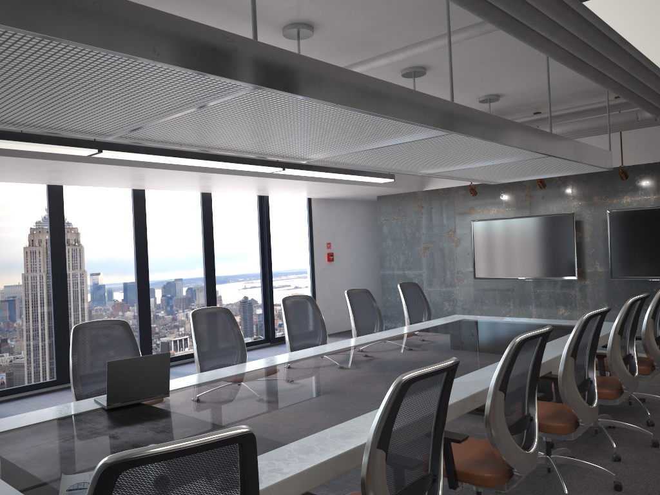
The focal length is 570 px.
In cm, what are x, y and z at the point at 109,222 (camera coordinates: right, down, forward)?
(-299, -34, 774)

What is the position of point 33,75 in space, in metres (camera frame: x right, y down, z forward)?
(-1.14, -0.66, 2.19)

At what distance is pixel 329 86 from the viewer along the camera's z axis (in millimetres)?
2732

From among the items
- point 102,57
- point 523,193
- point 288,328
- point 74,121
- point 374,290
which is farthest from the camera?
point 374,290

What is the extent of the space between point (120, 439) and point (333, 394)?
1196 mm

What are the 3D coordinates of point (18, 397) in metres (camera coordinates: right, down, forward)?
(-3.67, 1.77, 6.73)

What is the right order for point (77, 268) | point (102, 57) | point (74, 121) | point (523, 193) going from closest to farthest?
1. point (102, 57)
2. point (74, 121)
3. point (77, 268)
4. point (523, 193)

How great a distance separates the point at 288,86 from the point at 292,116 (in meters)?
0.52

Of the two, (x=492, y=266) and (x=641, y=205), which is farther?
(x=492, y=266)

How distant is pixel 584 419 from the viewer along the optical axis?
350 centimetres

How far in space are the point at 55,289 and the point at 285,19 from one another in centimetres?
478

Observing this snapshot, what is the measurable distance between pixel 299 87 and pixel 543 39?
1.82 meters

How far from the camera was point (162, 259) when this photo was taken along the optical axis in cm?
832

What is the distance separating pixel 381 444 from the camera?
6.59ft

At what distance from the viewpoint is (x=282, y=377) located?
386 centimetres

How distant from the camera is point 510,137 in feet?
13.8

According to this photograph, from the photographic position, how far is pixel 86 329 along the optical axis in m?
3.98

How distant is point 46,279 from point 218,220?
9.11 feet

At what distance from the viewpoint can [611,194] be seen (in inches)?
310

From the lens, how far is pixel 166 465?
1.43 m

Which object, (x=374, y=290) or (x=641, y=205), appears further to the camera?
(x=374, y=290)

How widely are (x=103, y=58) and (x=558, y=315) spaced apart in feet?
25.6

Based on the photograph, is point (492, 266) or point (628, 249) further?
point (492, 266)
